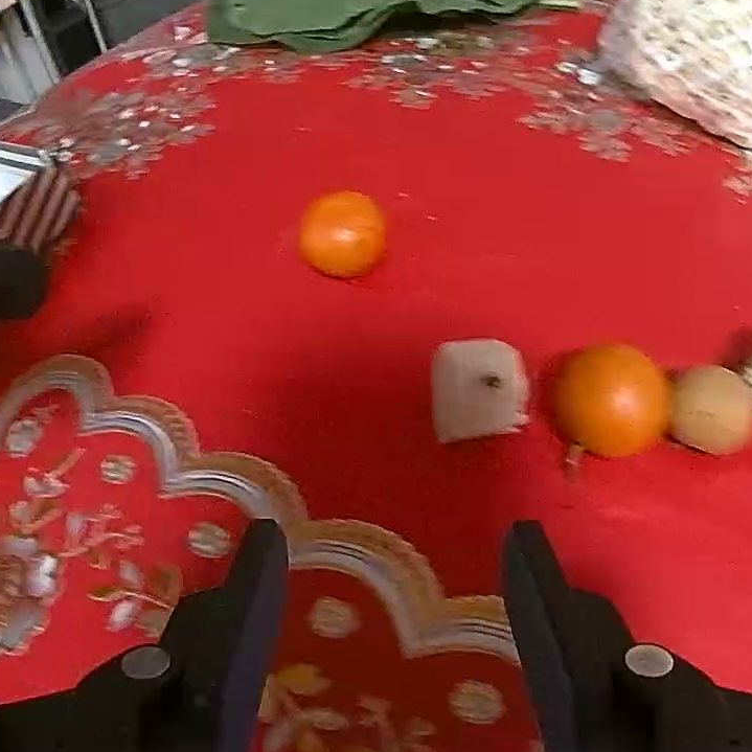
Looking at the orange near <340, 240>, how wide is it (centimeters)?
3.1 centimeters
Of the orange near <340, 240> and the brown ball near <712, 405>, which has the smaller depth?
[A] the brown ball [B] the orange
A
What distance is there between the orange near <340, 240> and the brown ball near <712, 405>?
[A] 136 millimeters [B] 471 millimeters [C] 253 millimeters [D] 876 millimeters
A
